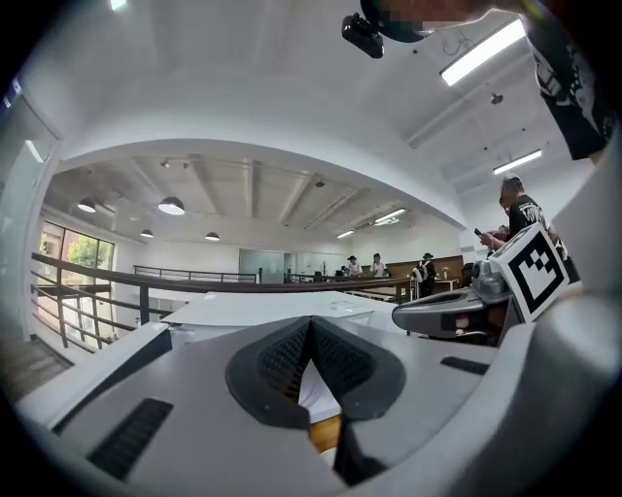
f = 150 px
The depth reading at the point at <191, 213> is 13.6 feet.
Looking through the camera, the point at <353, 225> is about 17.2 feet away.
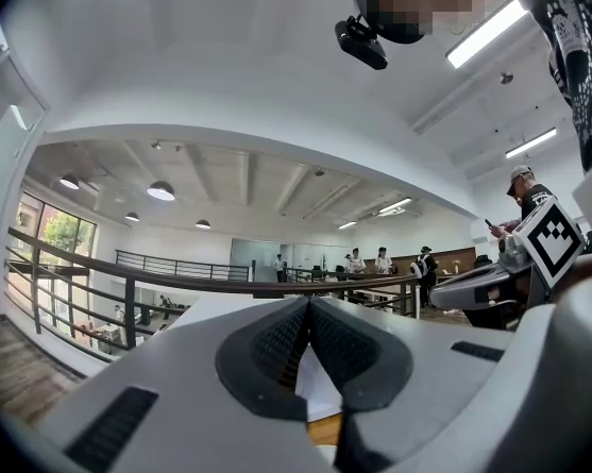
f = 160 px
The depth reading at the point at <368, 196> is 14.1 feet.
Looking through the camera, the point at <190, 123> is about 3.3 feet away.
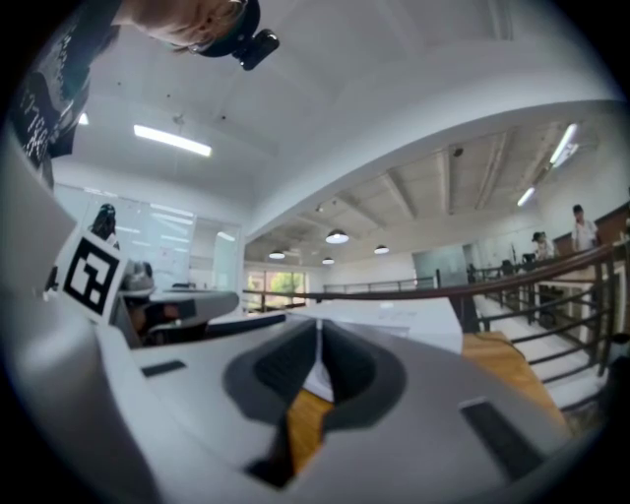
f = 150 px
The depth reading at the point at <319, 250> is 19.6 feet.
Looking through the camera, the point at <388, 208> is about 14.2 feet away.
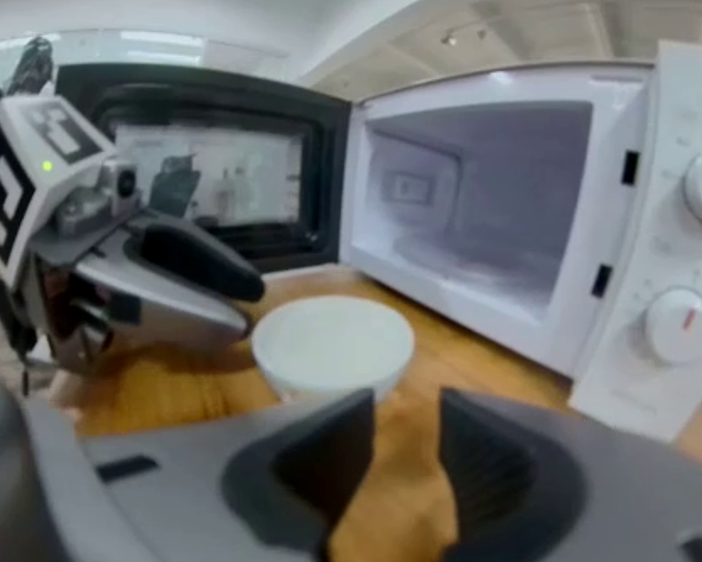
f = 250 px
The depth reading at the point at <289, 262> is 1.2 feet.
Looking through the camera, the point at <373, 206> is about 1.3 feet away.
